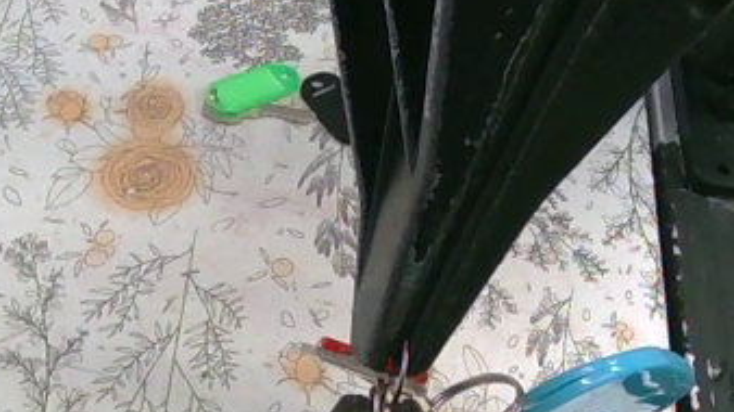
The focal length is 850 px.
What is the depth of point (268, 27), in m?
0.430
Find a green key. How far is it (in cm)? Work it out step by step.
Location: (239, 94)
Opposite edges: (209, 106), (297, 74)
Apparent size = sqrt((297 - 209)^2 + (106 - 74)^2) = 94 px
Actual size ≈ 4.7 cm
Distance = focal length * actual size / apparent size = 850 * 4.7 / 94 = 42.5 cm
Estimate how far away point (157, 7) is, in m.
0.428
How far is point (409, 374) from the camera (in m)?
0.143
